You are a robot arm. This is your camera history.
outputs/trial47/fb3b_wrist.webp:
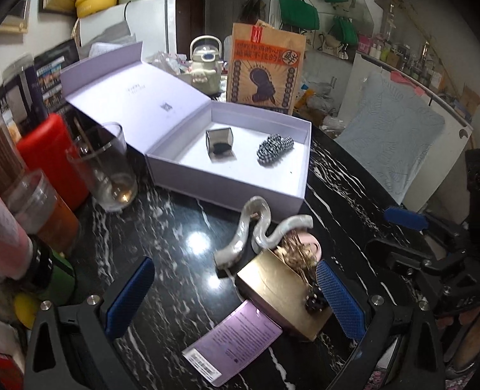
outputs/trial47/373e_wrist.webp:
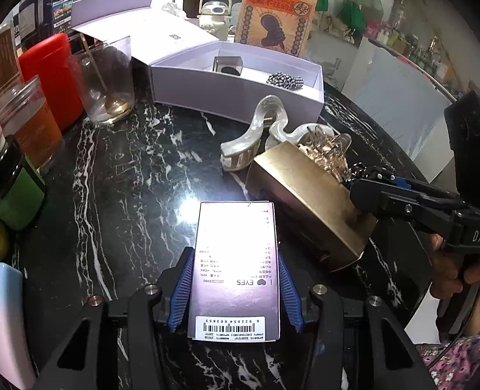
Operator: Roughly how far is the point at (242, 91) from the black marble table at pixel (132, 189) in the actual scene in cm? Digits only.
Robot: 15.4
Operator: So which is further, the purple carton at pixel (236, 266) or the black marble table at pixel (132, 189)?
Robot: black marble table
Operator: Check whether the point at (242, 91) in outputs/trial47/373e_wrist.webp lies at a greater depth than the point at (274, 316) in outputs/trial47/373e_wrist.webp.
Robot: yes
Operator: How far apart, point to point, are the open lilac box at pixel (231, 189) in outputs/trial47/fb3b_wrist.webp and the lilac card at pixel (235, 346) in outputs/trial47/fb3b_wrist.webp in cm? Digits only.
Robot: 18.0
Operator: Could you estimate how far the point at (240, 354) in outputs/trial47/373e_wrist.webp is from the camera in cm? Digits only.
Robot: 9.4
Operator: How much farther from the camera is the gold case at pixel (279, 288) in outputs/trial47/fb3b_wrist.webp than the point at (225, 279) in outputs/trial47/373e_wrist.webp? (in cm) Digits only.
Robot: 6.4
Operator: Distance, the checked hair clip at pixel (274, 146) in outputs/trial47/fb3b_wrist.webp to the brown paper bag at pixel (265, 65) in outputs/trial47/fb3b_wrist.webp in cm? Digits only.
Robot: 18.4
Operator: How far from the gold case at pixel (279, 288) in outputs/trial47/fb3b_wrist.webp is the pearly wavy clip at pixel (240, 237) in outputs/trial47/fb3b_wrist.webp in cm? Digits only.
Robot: 7.0
